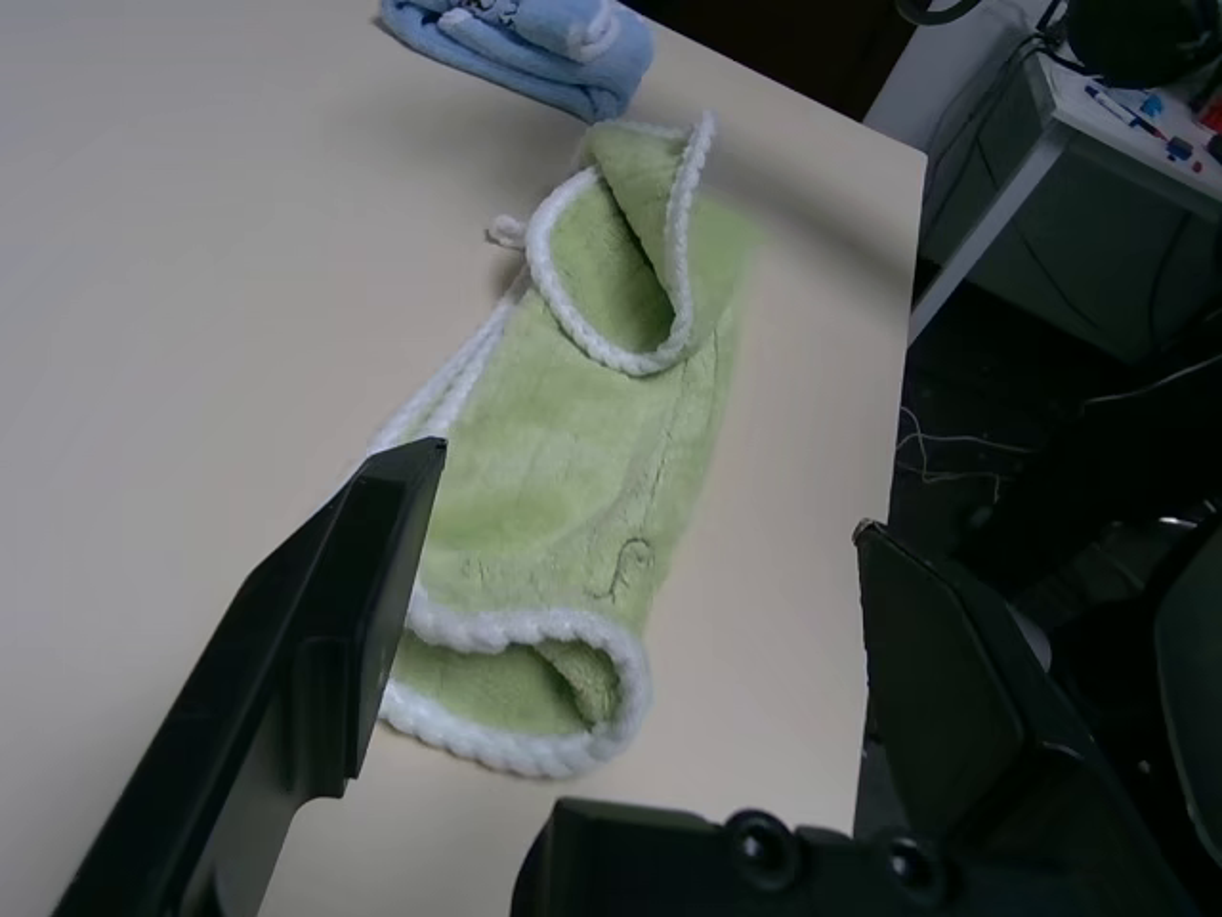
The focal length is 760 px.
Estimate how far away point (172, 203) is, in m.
0.319
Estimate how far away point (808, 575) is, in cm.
29.1
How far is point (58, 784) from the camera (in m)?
0.177
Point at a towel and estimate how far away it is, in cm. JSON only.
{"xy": [579, 405], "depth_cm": 29.2}
